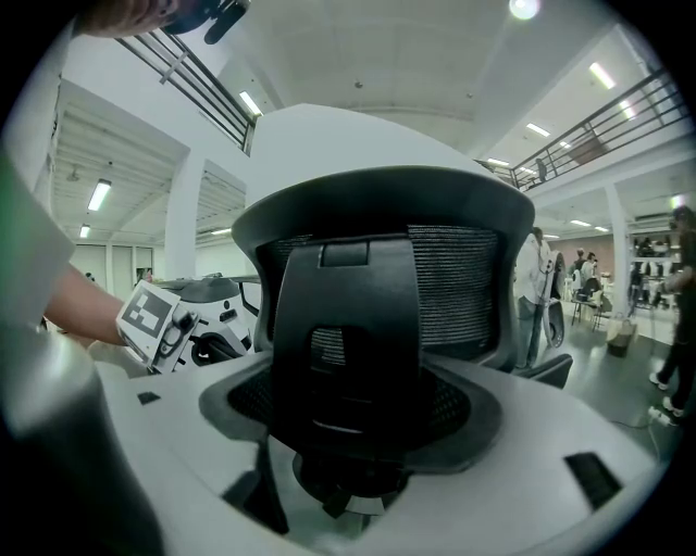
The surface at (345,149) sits 1.70 metres from the camera.
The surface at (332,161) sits 1.72 metres from the camera.
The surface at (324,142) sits 1.74 metres from the camera.
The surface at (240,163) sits 1.80 metres from the camera.
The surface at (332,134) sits 1.72 metres from the camera.
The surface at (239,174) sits 1.81 metres from the camera.
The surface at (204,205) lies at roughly 2.66 metres from the camera.
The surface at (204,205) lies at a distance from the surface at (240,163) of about 1.75 metres.
